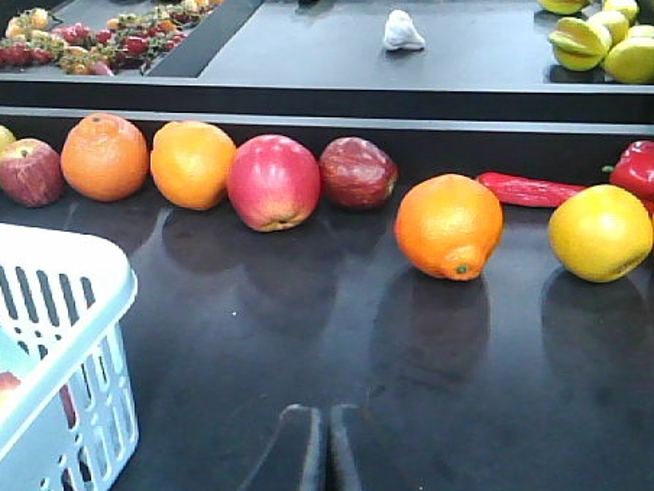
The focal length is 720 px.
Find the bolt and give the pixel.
not found

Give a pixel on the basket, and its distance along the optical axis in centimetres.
<23, 390>, 34 cm

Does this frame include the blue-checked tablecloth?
no

